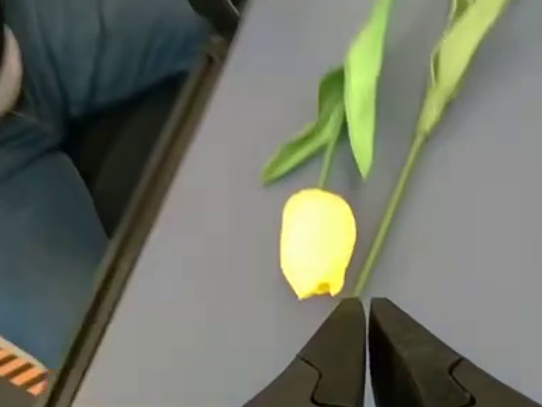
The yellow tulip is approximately 3.3 centimeters in width.
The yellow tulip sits 18.9 centimeters from the camera.
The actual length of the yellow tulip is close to 4.6 centimeters.
